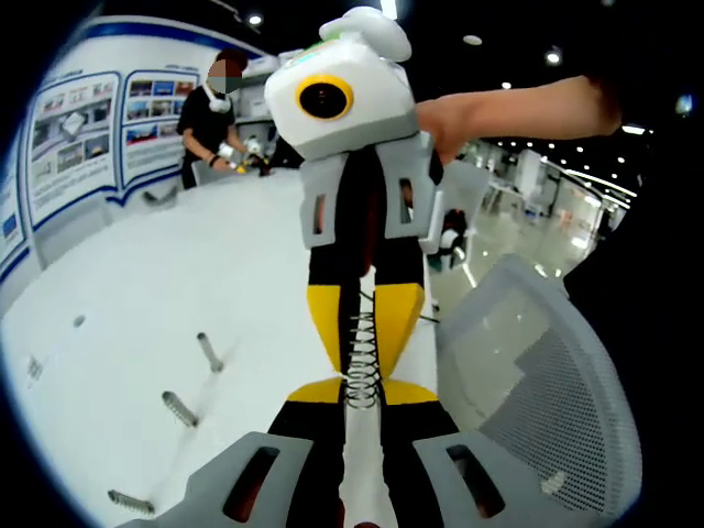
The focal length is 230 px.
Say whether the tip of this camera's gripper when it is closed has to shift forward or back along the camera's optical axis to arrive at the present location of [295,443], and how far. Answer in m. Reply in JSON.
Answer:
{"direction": "back", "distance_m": 0.064}

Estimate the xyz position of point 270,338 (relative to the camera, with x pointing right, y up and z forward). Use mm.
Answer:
(-111, -89, 278)

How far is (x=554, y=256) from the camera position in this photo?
9.729 feet

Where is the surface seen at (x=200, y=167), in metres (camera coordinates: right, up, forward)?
(-0.898, 0.586, 1.036)

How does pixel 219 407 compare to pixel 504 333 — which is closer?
pixel 219 407

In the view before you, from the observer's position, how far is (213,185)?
1045 mm

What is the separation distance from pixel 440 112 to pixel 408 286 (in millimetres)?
142

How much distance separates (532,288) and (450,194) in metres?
1.081

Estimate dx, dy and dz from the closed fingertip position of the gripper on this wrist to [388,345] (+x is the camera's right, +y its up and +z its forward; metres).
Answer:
(0.011, 0.024, -0.014)

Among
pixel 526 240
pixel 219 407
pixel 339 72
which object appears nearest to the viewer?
pixel 339 72

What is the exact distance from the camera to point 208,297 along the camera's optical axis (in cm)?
32.2

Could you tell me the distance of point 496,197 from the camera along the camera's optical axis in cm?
445.1

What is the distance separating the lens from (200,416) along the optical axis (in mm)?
164

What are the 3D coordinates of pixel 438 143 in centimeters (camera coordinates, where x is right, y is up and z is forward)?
(6.2, 9.6, 15.2)

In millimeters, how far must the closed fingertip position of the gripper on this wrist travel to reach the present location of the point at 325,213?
92

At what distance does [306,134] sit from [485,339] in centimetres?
29.2

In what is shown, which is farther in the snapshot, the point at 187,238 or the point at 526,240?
the point at 526,240

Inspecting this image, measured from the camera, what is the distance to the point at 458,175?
111.5cm

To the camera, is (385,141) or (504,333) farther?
(504,333)

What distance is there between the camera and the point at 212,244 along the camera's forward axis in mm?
472

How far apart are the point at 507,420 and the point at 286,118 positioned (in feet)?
1.015

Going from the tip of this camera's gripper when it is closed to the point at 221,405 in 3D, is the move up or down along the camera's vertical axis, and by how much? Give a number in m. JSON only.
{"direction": "down", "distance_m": 0.084}

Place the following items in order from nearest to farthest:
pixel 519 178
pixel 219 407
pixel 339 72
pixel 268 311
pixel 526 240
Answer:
1. pixel 339 72
2. pixel 219 407
3. pixel 268 311
4. pixel 526 240
5. pixel 519 178

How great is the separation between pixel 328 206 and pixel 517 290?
246mm

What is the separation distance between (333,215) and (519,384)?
0.815 feet

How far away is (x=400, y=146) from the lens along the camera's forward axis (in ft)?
0.374

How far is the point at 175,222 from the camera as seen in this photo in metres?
0.570
